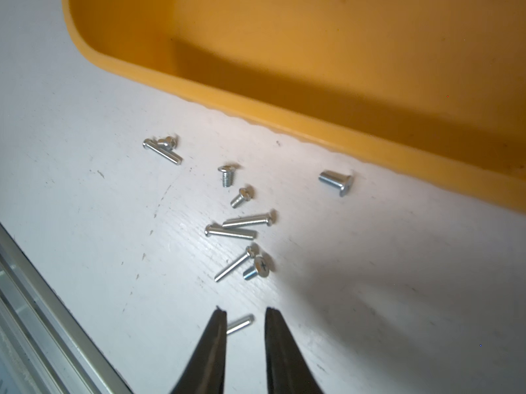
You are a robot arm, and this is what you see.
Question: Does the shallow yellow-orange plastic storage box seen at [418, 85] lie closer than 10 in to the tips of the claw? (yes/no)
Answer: Yes.

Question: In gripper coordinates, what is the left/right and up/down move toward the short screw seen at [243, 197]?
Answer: To line the gripper up with the short screw seen at [243, 197] in its own frame, it should move 0.1 cm right and 2.7 cm up.

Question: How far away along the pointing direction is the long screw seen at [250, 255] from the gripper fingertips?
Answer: 4.2 cm from the fingertips.

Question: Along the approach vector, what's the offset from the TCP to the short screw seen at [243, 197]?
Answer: Still 5.8 cm.

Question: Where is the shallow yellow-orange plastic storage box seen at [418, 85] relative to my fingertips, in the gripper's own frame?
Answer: Shift 8.5 cm right, 8.5 cm up and 5.6 cm forward.

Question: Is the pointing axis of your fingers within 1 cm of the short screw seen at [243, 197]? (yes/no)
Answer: No.

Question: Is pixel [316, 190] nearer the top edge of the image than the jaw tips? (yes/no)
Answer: Yes.

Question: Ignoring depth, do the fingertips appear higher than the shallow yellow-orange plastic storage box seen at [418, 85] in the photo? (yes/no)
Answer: No.

